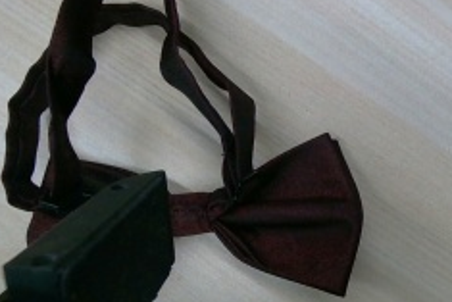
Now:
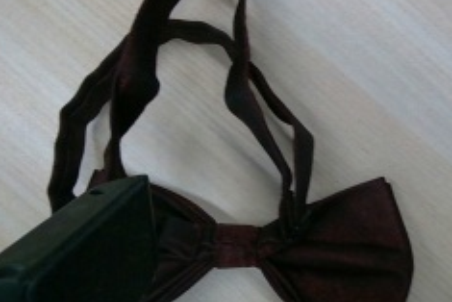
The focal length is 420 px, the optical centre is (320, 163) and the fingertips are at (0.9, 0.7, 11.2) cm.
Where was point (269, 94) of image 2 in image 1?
[208, 66]
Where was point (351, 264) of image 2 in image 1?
[300, 217]
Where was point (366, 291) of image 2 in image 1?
[318, 243]
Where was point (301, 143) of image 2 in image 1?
[236, 105]
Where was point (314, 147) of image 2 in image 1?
[256, 111]
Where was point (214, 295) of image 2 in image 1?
[178, 265]
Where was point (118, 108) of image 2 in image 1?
[55, 89]
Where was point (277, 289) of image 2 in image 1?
[232, 249]
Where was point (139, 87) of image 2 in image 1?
[73, 66]
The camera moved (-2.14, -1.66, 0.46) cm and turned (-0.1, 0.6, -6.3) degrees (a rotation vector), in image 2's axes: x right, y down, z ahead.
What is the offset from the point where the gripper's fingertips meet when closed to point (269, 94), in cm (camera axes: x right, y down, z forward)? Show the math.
Same point in image 1: (208, 66)
Lens distortion: small
Without the rotation = (208, 66) rotated by (0.1, -0.6, 6.3) degrees = (215, 53)
Parallax in x = 215 - 269 = -54 px
Pixels from centre = 215 - 320 = -105 px
Depth = (focal length * move right - pixels from centre * move ahead) / parallax = (420 * (-2.14) - (-105) * 0.46) / (-54) = (-898.8 - (-48.3)) / (-54) = -850.5 / (-54) = 15.8 cm
Right of the camera = (x - centre x) * depth / focal length = (269 - 320) * 15.8 / 420 = -1.9 cm
Down from the camera = (y - centre y) * depth / focal length = (94 - 163) * 15.8 / 420 = -2.6 cm
From the fingertips = (right, down, depth) - fingertips = (-1.9, -2.6, 15.8) - (0.9, 0.7, 11.2) = (-2.8, -3.3, 4.6) cm
Would closing now pinch that exact spot? no
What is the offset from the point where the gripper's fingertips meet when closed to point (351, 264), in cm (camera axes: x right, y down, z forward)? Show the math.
Same point in image 1: (300, 217)
Lens distortion: small
Without the rotation = (300, 217) rotated by (0.1, -0.6, 6.3) degrees = (290, 214)
Parallax in x = 290 - 351 = -61 px
Pixels from centre = 290 - 320 = -30 px
Depth = (focal length * move right - pixels from centre * move ahead) / parallax = (420 * (-2.14) - (-30) * 0.46) / (-61) = (-898.8 - (-13.8)) / (-61) = -885 / (-61) = 14.5 cm
Right of the camera = (x - centre x) * depth / focal length = (351 - 320) * 14.5 / 420 = 1.1 cm
Down from the camera = (y - centre y) * depth / focal length = (264 - 163) * 14.5 / 420 = 3.5 cm
From the fingertips = (right, down, depth) - fingertips = (1.1, 3.5, 14.5) - (0.9, 0.7, 11.2) = (0.2, 2.8, 3.3) cm
Would closing now pinch that exact spot? no
